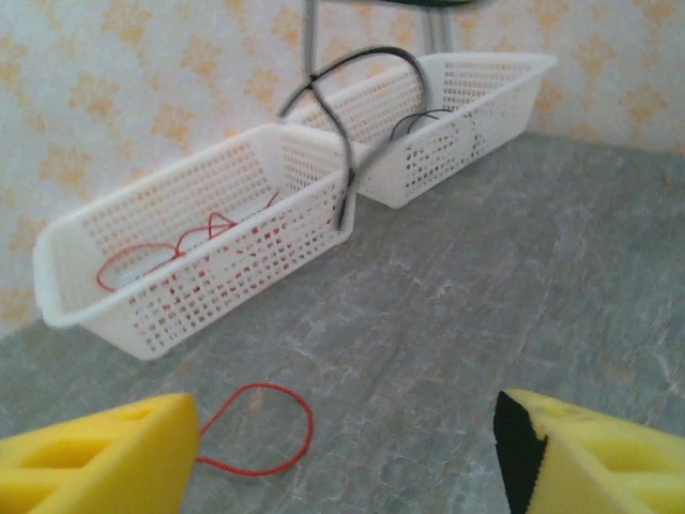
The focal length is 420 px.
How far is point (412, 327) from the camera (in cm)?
38.4
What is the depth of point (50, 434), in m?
0.07
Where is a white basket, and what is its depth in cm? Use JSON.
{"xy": [231, 179], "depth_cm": 61.8}
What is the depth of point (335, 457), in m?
0.30
